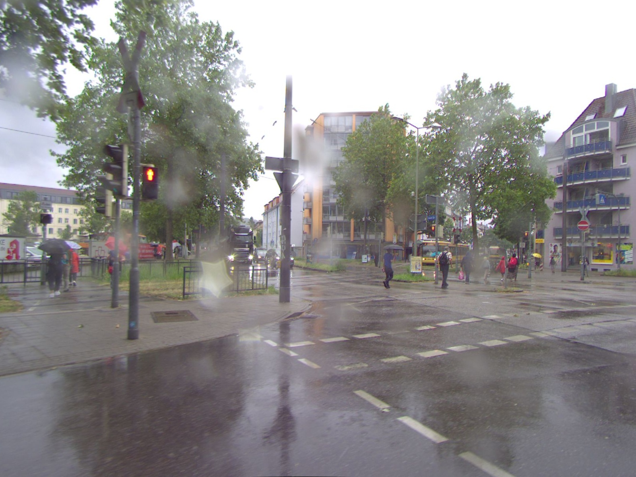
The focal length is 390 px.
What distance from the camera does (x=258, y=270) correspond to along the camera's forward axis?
14704mm

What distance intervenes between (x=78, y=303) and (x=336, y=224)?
182ft

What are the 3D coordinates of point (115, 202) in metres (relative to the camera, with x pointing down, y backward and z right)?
(-0.91, -10.13, -5.33)

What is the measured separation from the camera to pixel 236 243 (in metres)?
39.8

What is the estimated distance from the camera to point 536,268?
130ft

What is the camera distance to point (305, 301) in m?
11.6

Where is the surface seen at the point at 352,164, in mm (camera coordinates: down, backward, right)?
(-8163, -45324, 3974)

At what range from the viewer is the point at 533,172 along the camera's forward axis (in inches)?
1246

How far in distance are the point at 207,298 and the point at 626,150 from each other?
1763 inches

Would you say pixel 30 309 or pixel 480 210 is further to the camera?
pixel 480 210

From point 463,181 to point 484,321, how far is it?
31.7m

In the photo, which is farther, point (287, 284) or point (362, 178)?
point (362, 178)

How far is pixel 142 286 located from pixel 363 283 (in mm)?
8743

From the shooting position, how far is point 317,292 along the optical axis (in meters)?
49.4

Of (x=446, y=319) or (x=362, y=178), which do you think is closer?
(x=446, y=319)

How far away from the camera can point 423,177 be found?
99.0 ft

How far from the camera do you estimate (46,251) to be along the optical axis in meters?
11.9

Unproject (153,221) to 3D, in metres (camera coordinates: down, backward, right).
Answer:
(-2.11, -50.54, -21.59)

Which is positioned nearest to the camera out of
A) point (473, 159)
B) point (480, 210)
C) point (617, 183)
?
point (473, 159)

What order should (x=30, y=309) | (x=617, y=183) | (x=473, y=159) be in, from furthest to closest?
(x=617, y=183), (x=473, y=159), (x=30, y=309)

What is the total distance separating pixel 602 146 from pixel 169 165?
41.5 meters

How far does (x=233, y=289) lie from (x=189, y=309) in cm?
408

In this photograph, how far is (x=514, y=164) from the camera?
3230cm
